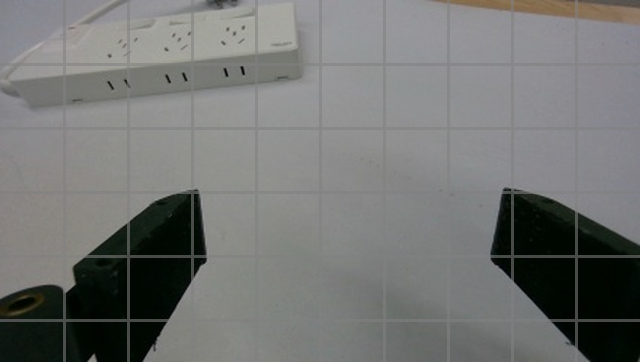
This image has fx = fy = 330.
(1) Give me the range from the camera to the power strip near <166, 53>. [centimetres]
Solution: About 24.3 cm.
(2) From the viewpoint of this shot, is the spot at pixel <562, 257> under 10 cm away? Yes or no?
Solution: Yes.
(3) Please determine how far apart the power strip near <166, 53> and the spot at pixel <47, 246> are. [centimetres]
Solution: About 15.2 cm.
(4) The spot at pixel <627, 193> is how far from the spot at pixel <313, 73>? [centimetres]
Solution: About 20.4 cm.
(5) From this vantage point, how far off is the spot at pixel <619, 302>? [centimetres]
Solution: About 6.2 cm.
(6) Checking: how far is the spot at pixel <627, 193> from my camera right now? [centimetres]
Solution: About 16.2 cm.
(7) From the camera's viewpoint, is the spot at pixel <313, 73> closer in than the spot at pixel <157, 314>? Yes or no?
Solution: No.
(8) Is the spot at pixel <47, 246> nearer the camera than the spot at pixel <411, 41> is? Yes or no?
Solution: Yes.
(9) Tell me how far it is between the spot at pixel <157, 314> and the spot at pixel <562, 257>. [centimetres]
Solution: About 9.1 cm.
